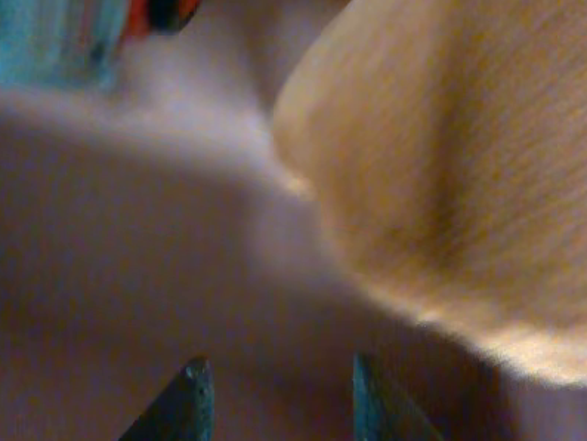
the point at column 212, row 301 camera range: 158 millimeters.
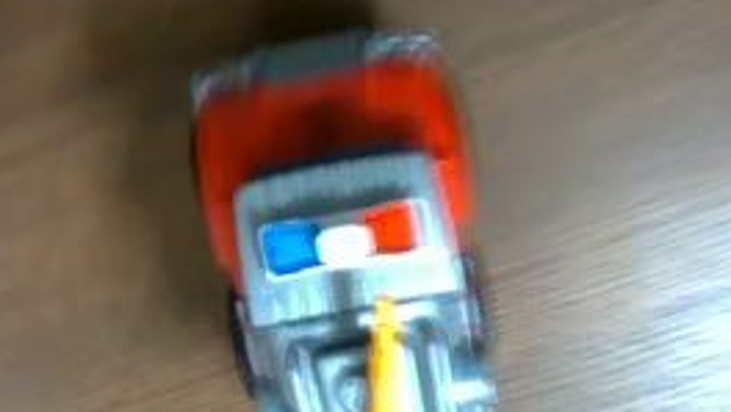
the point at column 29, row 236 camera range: 236 millimeters.
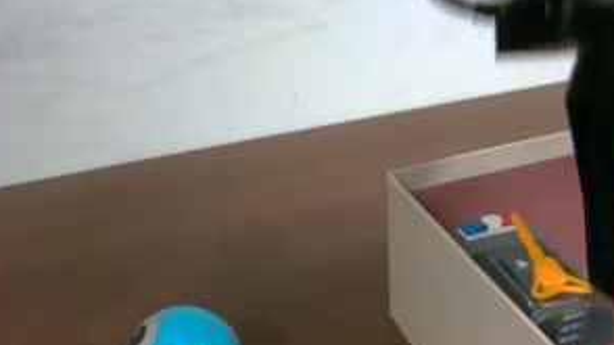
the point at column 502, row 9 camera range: 285 millimeters.
